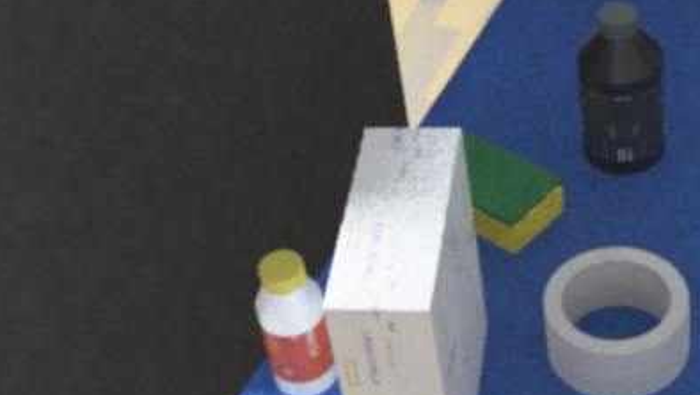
Need to know the nearer one: the spot at (x=677, y=278) or the box at (x=409, y=315).
The box at (x=409, y=315)

the depth at the spot at (x=491, y=226)?
124.8 centimetres

What's the distance to the bottle at (x=620, y=93) from the camera position?
123.8 centimetres

Tell me how far into the scene the spot at (x=620, y=388) sits, measured from the camera.
112.7 centimetres

Which of the spot at (x=622, y=11) and the spot at (x=342, y=360) is at the front, depth-wise?
The spot at (x=342, y=360)

What distance separates the spot at (x=299, y=278) from the camera?
111.7 centimetres

From the camera, how far is the spot at (x=119, y=134)?
137.8 centimetres

